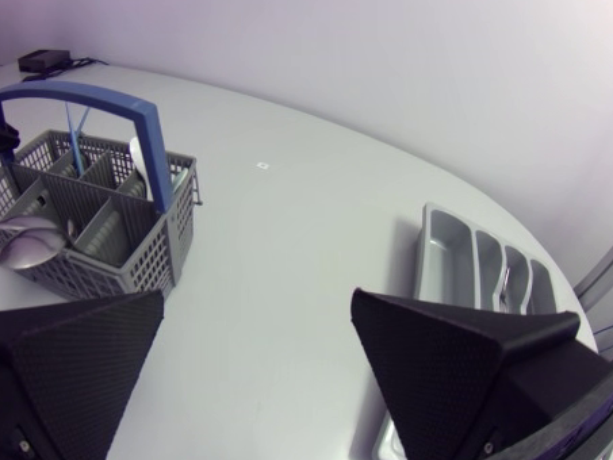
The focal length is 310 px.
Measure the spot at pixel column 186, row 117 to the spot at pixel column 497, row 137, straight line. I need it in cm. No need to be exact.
70
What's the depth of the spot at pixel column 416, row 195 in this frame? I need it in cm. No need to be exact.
56
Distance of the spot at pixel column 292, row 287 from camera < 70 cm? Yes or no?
Yes
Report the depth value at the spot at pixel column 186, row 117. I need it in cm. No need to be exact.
57
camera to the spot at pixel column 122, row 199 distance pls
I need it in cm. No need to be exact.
25
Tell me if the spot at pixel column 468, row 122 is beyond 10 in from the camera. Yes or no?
Yes
